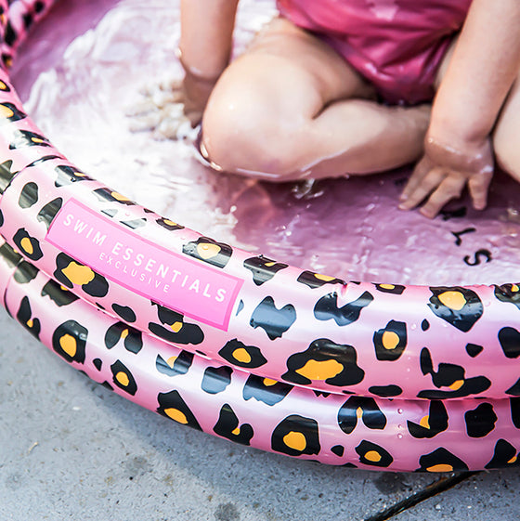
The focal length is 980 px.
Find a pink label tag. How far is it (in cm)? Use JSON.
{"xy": [145, 266], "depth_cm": 68.6}
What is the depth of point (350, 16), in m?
0.833
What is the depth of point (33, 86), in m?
1.012
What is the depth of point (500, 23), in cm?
74.7
